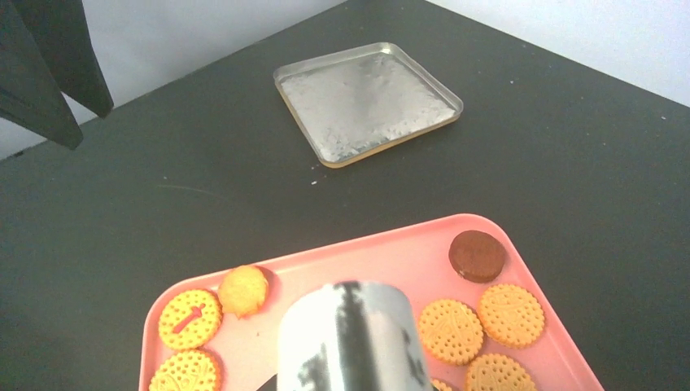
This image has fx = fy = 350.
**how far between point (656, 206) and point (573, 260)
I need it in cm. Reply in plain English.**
As the crow flies, point (656, 206) to point (573, 260) is 11cm.

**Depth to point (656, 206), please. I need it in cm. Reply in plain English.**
By my estimate, point (656, 206) is 33cm from the camera.

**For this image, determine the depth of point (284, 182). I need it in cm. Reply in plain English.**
From the viewpoint of this photo, point (284, 182) is 37cm away.

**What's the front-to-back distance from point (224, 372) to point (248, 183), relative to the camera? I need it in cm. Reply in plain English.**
With point (224, 372) set to zero depth, point (248, 183) sits at 11cm.

